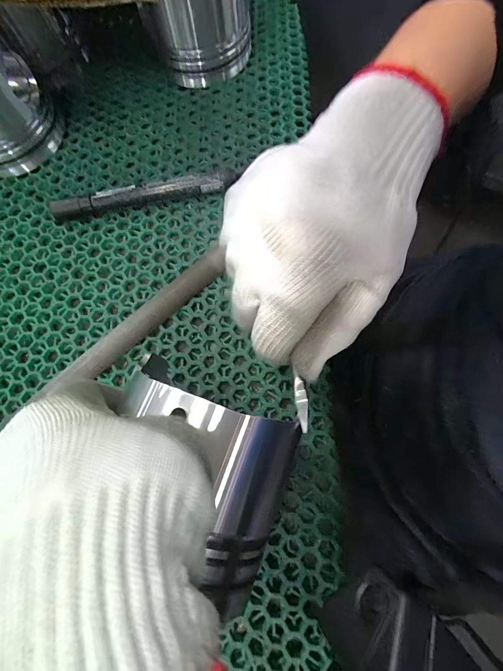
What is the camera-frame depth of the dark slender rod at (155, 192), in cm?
25.1
